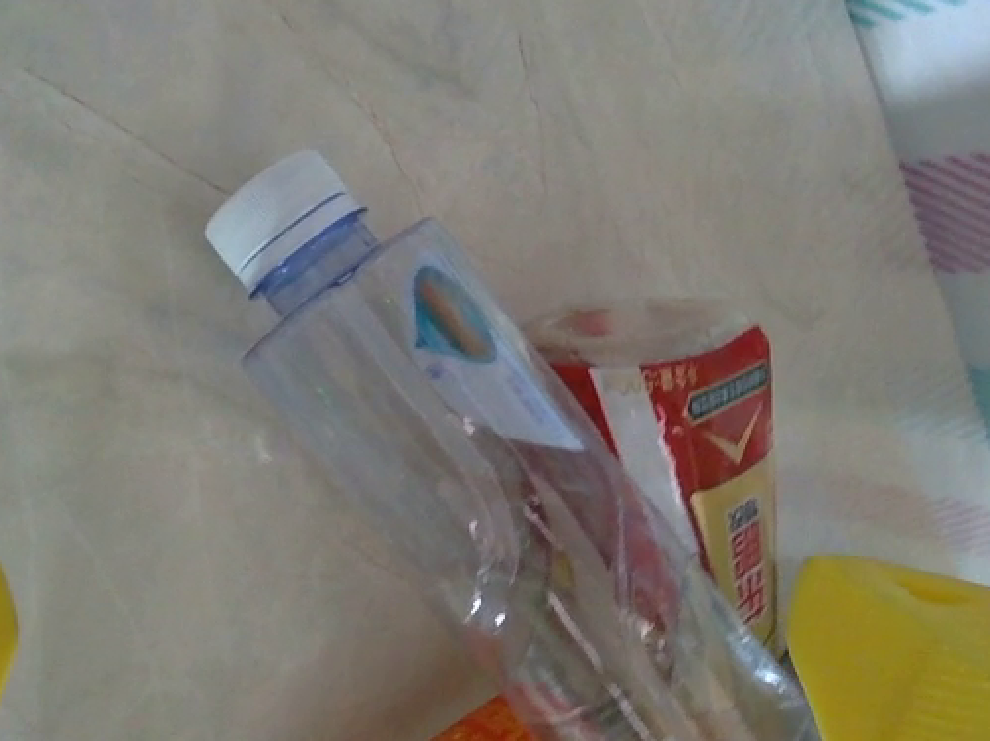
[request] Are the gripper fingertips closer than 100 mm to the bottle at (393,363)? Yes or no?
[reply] yes
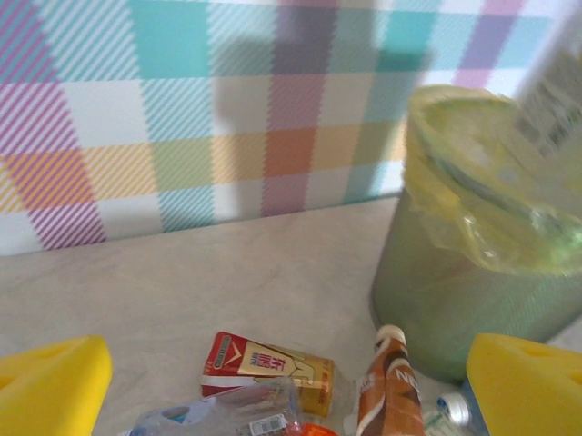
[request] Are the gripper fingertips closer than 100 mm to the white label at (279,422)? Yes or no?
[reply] no
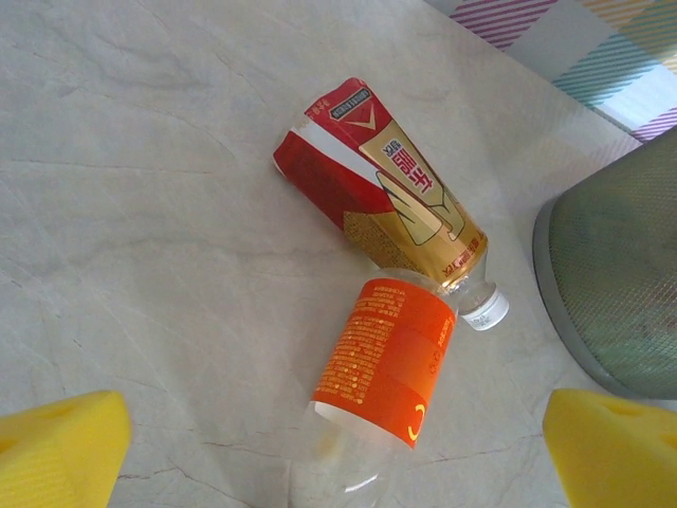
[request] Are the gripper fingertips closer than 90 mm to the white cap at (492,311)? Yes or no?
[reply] no
